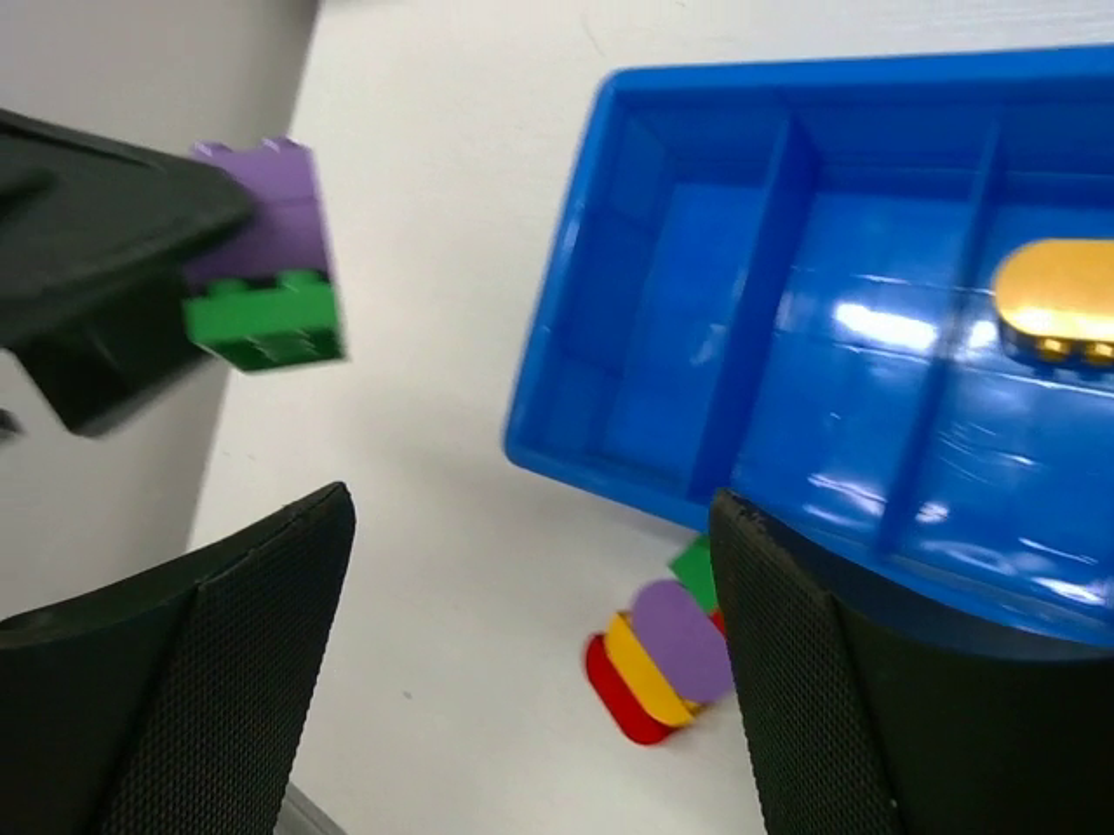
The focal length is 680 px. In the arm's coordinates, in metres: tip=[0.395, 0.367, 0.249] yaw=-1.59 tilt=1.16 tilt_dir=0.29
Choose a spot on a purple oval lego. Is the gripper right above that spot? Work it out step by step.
Purple oval lego: at (674, 630)
Spot straight below the gripper: (809, 528)
Offset right in the image ~ -0.060 m
Offset up in the image ~ -0.050 m
Image right, in the arm's axes = (cos(yaw), sin(yaw)) = (cos(-1.59), sin(-1.59)) = (-0.019, -1.000)
Image up, in the arm's axes = (-sin(yaw), cos(yaw)) = (1.000, -0.019)
Move = offset right * image right + offset up * image up = -0.060 * (-0.019, -1.000) + (-0.050) * (1.000, -0.019) = (-0.049, 0.061) m
New position = tip + move = (0.395, 0.367) + (-0.049, 0.061) = (0.346, 0.428) m
Distance to move = sqrt((-0.049)**2 + 0.061**2) = 0.078 m
Lined up (within 0.02 m)? 0.078 >= 0.02, so no
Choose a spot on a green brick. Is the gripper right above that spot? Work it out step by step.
Green brick: at (690, 566)
Spot straight below the gripper: (809, 528)
Offset right in the image ~ -0.051 m
Offset up in the image ~ -0.018 m
Image right, in the arm's axes = (cos(yaw), sin(yaw)) = (cos(-1.59), sin(-1.59)) = (-0.019, -1.000)
Image up, in the arm's axes = (-sin(yaw), cos(yaw)) = (1.000, -0.019)
Move = offset right * image right + offset up * image up = -0.051 * (-0.019, -1.000) + (-0.018) * (1.000, -0.019) = (-0.017, 0.051) m
New position = tip + move = (0.395, 0.367) + (-0.017, 0.051) = (0.378, 0.418) m
Distance to move = sqrt((-0.017)**2 + 0.051**2) = 0.054 m
Lined up (within 0.02 m)? 0.054 >= 0.02, so no
